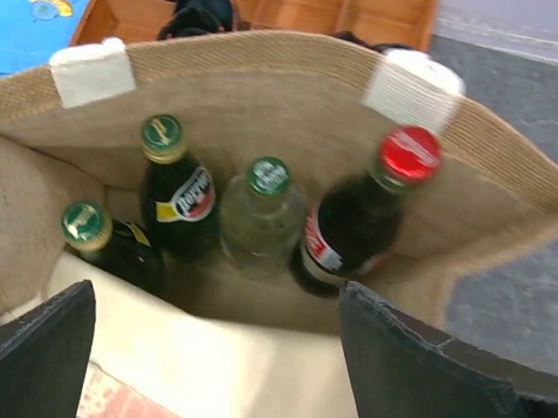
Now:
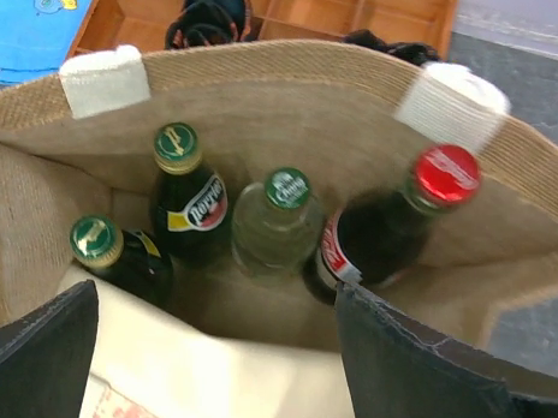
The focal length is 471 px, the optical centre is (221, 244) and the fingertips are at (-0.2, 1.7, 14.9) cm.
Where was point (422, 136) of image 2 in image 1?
[388, 120]
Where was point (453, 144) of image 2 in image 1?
[416, 126]
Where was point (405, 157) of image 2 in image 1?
[374, 141]
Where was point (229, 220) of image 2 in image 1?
[216, 212]
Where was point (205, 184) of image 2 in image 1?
[191, 174]
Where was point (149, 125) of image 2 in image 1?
[137, 117]
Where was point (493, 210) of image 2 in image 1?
[457, 190]
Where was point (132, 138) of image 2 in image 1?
[121, 131]
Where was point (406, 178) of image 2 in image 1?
[374, 159]
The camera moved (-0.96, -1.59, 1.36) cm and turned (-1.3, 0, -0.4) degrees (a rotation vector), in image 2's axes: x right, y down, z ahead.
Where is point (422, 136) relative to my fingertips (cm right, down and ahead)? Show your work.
In image 1: (388, 120)
Lens distortion: small
Corrected for the turn = (388, 120) rotated by (1.3, 0, 0.4) degrees = (390, 110)
Shift in x = 390 - 422 = -32 px
Pixels from centre = 390 - 221 = 169 px
Depth = (focal length * move right - pixels from centre * move ahead) / shift = (471 * (-0.96) - 169 * 1.36) / (-32) = (-452.16 - 229.84) / (-32) = -682 / (-32) = 21.3 cm
Right of the camera = (x - centre x) * depth / focal length = (422 - 221) * 21.3 / 471 = 9.1 cm
Down from the camera = (y - centre y) * depth / focal length = (136 - 244) * 21.3 / 471 = -4.9 cm
Offset = (right, down, depth) - fingertips = (9.1, -4.9, 21.3) - (-0.2, 1.7, 14.9) = (9.3, -6.6, 6.4) cm
Would closing now pinch that exact spot? no
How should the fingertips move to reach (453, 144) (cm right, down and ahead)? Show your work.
In image 1: (416, 126)
Lens distortion: small
Corrected for the turn = (416, 126) rotated by (1.3, 0, 0.4) degrees = (418, 116)
Shift in x = 418 - 453 = -35 px
Pixels from centre = 418 - 221 = 197 px
Depth = (focal length * move right - pixels from centre * move ahead) / shift = (471 * (-0.96) - 197 * 1.36) / (-35) = (-452.16 - 267.92) / (-35) = -720.08 / (-35) = 20.6 cm
Right of the camera ≈ 10.3 cm
Down from the camera ≈ -4.4 cm
Offset = (right, down, depth) - fingertips = (10.3, -4.4, 20.6) - (-0.2, 1.7, 14.9) = (10.5, -6.1, 5.7) cm
Would closing now pinch that exact spot? no
